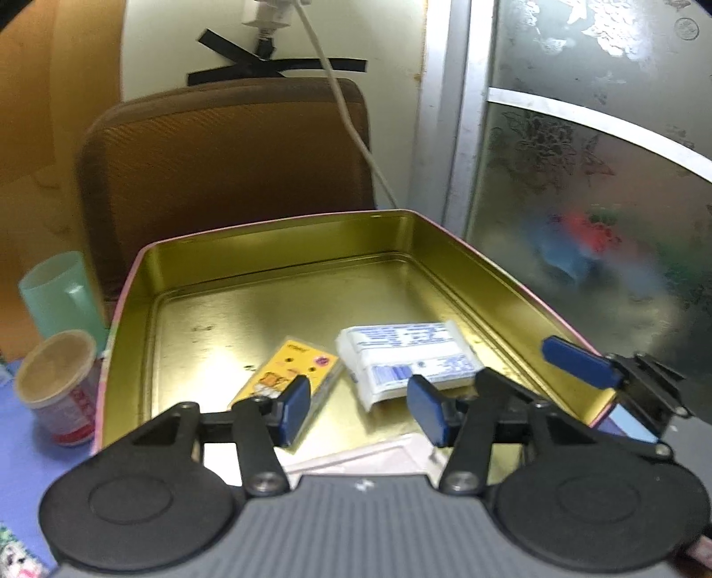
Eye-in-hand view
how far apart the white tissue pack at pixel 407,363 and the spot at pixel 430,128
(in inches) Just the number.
15.1
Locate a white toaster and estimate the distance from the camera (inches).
Not found.
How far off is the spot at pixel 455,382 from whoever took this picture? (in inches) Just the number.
9.3
